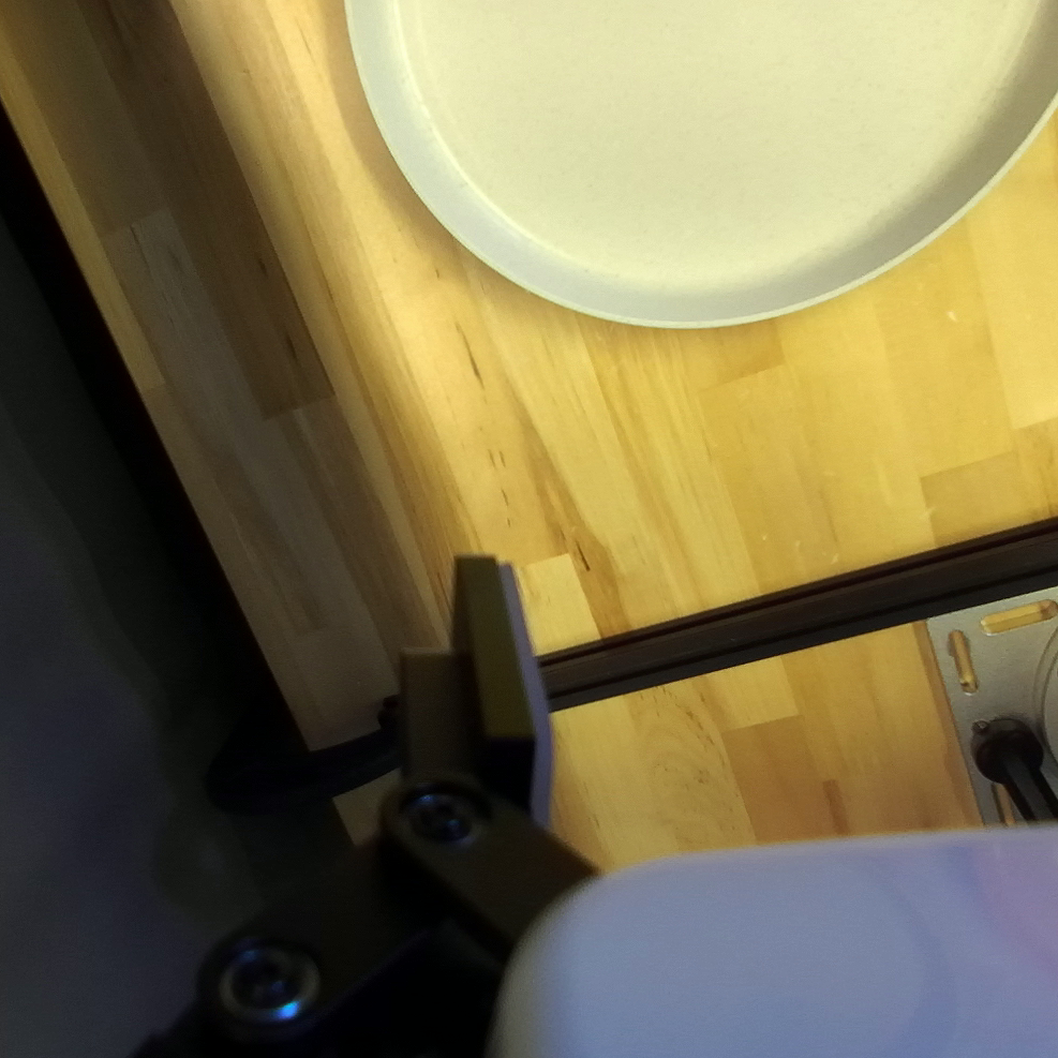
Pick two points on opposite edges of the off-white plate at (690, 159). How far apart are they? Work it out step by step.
True size ~ 21.4 cm
Edge pixels: (398, 163), (1010, 163)
Size in pixels = 1010 - 398 = 612 px
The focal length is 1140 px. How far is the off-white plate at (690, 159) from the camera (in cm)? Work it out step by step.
Depth = focal length * true size / size in pixels = 1140 * 21.4 / 612 = 39.9 cm
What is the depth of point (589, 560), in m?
0.49
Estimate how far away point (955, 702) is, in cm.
48.0
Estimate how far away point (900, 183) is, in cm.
40.8
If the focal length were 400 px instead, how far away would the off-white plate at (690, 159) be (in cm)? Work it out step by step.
Depth = focal length * true size / size in pixels = 400 * 21.4 / 612 = 14.0 cm
